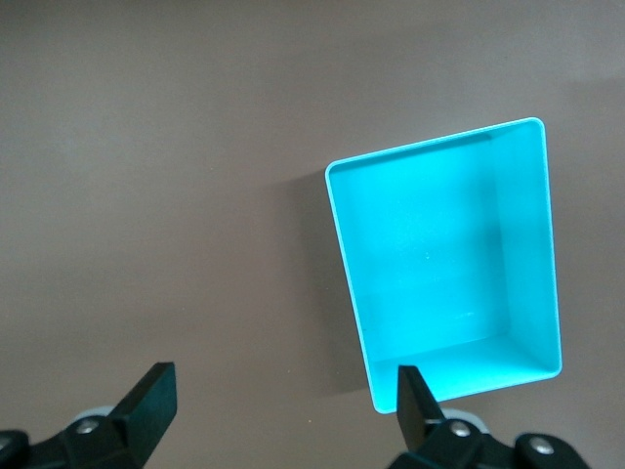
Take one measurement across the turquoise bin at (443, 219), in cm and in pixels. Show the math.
True size ≈ 25.8 cm
Edge pixels: (349, 288), (553, 245)
Size in pixels = √((553 − 349)² + (288 − 245)²) = 208 px
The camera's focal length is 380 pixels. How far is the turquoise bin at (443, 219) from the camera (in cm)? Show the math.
Distance from the camera = focal length × true size ÷ size in pixels = 380 × 25.8 ÷ 208 = 47.1 cm
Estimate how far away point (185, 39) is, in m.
0.464
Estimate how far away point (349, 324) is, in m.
0.553
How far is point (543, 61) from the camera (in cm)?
48.2
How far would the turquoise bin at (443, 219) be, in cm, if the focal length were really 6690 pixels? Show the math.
Distance from the camera = focal length × true size ÷ size in pixels = 6690 × 25.8 ÷ 208 = 829.8 cm
